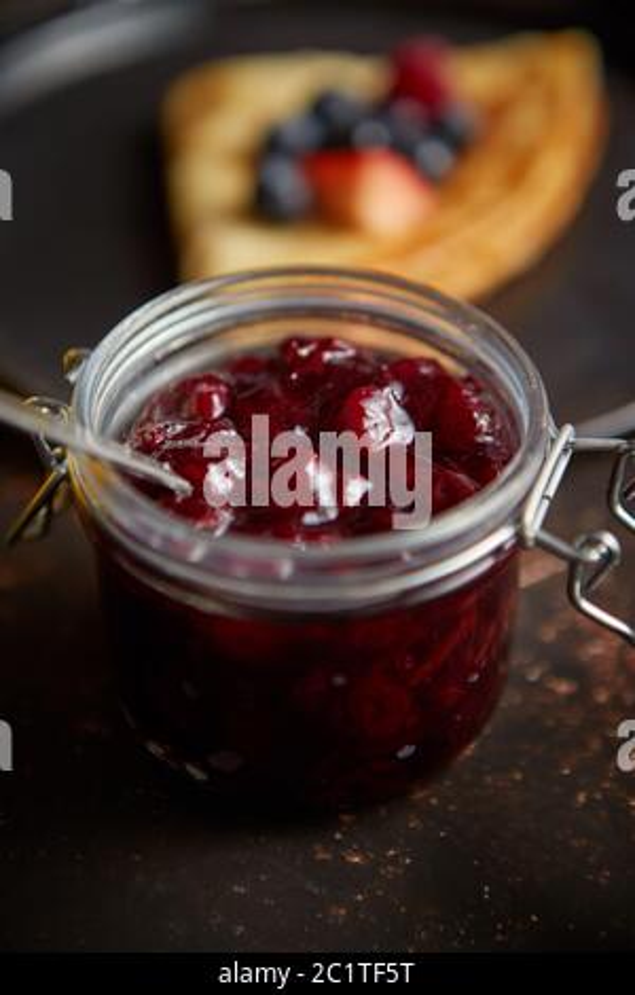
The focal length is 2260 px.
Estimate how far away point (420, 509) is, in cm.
38.5
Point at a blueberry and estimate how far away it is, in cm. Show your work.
Position in the image: (282, 189)
Edges: (271, 155), (291, 219)
Apparent size = √((291 − 271)² + (219 − 155)²) = 67 px
Real size ≈ 1.7 cm
Distance from the camera = focal length × real size ÷ apparent size = 2260 × 1.7 ÷ 67 = 57.3 cm
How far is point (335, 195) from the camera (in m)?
0.577
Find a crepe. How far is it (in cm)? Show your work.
Position in the image: (473, 200)
Edges: (168, 178), (600, 149)
Apparent size = √((600 − 168)² + (178 − 149)²) = 433 px
Real size ≈ 11.3 cm
Distance from the camera = focal length × real size ÷ apparent size = 2260 × 11.3 ÷ 433 = 59.0 cm
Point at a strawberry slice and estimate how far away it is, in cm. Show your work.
Position in the image: (369, 189)
Edges: (305, 170), (432, 206)
Apparent size = √((432 − 305)² + (206 − 170)²) = 132 px
Real size ≈ 3.4 cm
Distance from the camera = focal length × real size ÷ apparent size = 2260 × 3.4 ÷ 132 = 58.2 cm
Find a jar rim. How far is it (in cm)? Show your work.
Position in the image: (367, 547)
Edges: (70, 458), (549, 428)
Apparent size = √((549 − 70)² + (458 − 428)²) = 480 px
Real size ≈ 8.1 cm
Distance from the camera = focal length × real size ÷ apparent size = 2260 × 8.1 ÷ 480 = 38.1 cm
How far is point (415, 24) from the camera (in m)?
0.650
